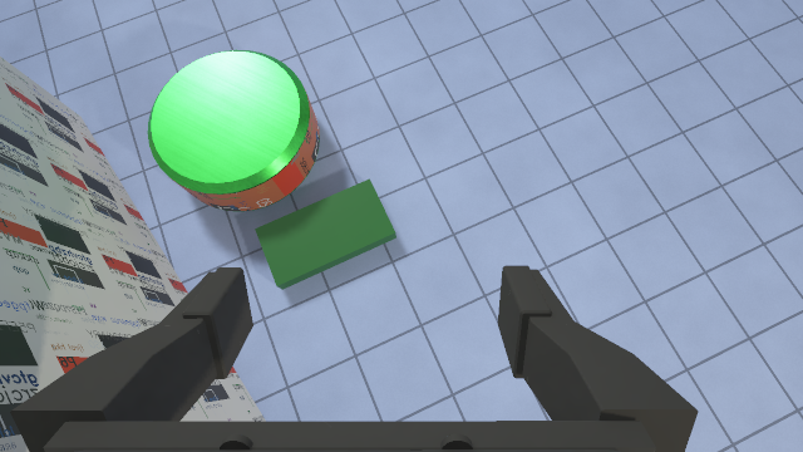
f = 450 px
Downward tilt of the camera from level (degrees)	73 degrees
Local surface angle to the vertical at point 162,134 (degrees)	90 degrees
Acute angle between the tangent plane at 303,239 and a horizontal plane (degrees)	0 degrees
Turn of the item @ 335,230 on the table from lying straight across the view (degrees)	25 degrees
